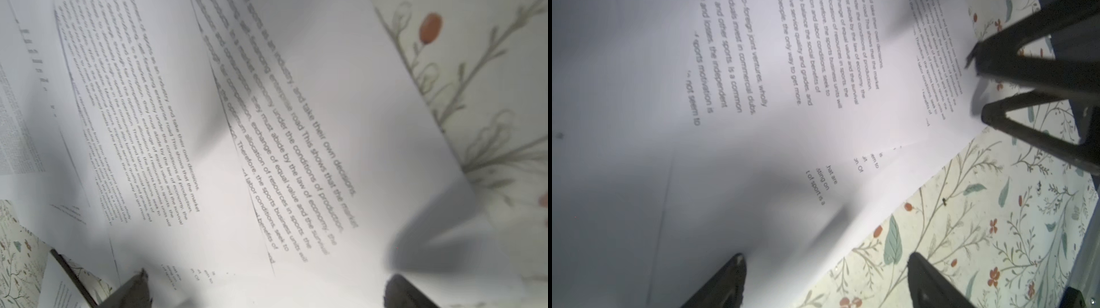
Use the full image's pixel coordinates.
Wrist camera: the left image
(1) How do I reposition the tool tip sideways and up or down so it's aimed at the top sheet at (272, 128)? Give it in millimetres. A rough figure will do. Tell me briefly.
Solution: Move 2 millimeters right and 48 millimeters up.
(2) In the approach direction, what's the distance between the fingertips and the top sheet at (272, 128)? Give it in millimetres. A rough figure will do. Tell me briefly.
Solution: Approx. 39 millimeters.
